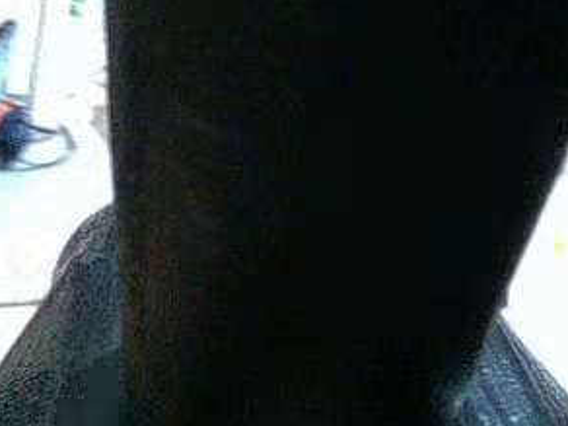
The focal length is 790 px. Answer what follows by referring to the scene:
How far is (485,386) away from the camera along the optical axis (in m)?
0.07

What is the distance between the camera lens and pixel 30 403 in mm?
59

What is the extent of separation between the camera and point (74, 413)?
58 mm

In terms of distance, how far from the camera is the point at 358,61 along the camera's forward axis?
5.5 centimetres

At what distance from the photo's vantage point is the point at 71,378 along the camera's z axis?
6.0 centimetres
